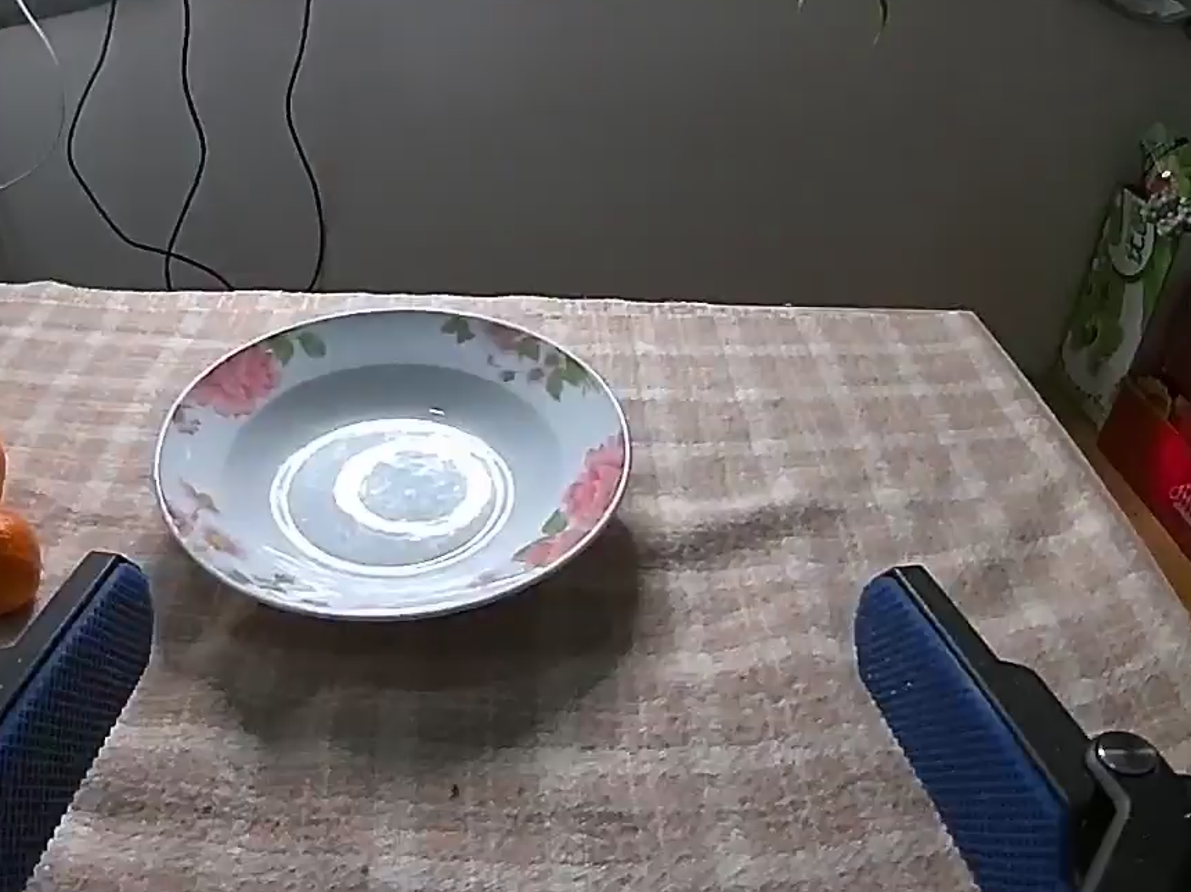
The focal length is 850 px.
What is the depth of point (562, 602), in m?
0.287
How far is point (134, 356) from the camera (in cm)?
41.3
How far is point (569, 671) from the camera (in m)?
0.260
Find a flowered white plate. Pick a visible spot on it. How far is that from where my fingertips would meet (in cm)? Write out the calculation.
Where the fingertips would meet: pixel (505, 559), depth ≈ 12.9 cm
Flowered white plate: pixel (357, 465), depth ≈ 34.3 cm
Ahead = object depth - fingertip depth = 34.3 - 12.9 = 21.4 cm
Right of the fingertips ≈ -5.9 cm
Down from the fingertips ≈ 2.1 cm
Total distance = √(ahead² + right² + down²) = √(21.4² + (-5.9)² + 2.1²) = 22.3 cm
